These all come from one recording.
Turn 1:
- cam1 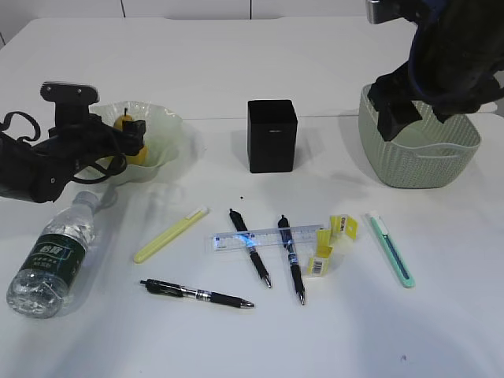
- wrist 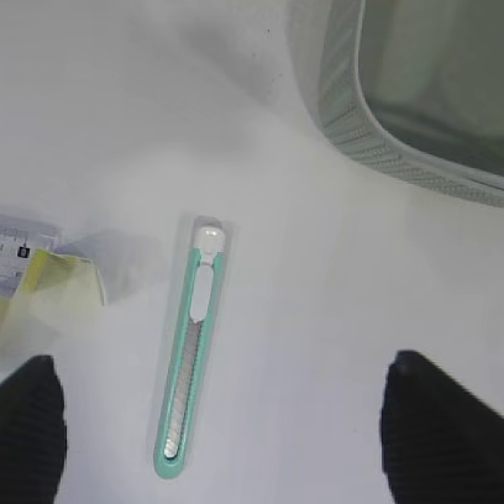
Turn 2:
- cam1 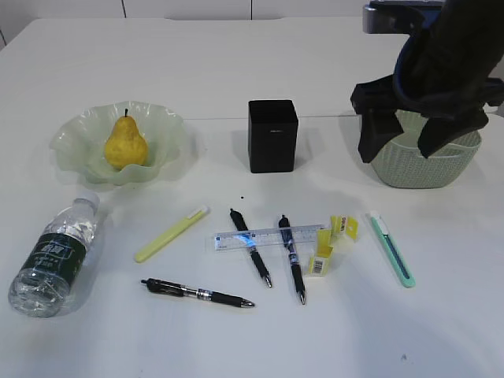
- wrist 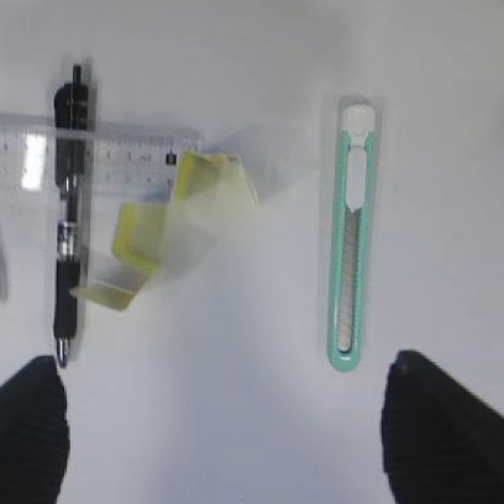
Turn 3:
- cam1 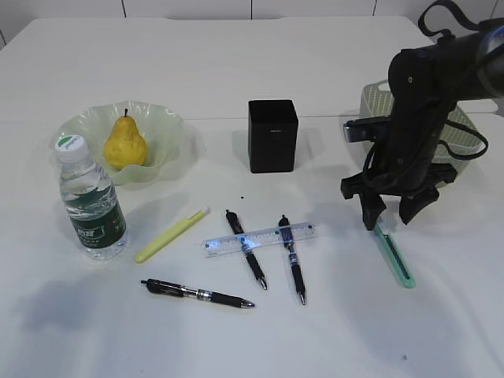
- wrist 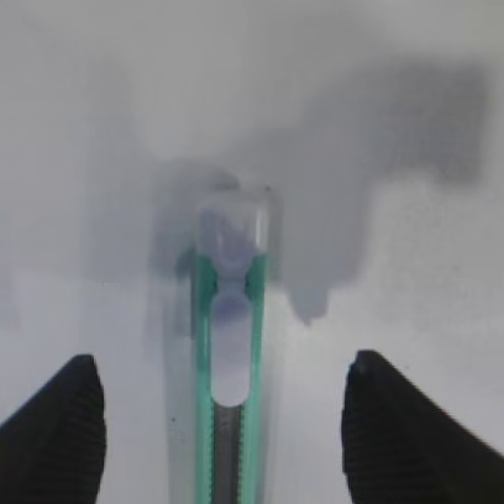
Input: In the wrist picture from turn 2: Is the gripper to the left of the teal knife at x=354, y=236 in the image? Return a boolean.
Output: true
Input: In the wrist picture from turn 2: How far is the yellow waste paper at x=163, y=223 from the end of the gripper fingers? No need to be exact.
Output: The distance separating the yellow waste paper at x=163, y=223 from the fingertips is 19 centimetres.
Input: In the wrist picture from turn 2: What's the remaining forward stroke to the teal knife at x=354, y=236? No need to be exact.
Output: Measured along the approach axis, the fingertips are short of the teal knife at x=354, y=236 by 16 centimetres.
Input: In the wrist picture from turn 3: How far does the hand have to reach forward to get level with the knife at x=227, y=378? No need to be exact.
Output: In the gripper's forward direction, the gap from the tips to the knife at x=227, y=378 measures 1 centimetre.
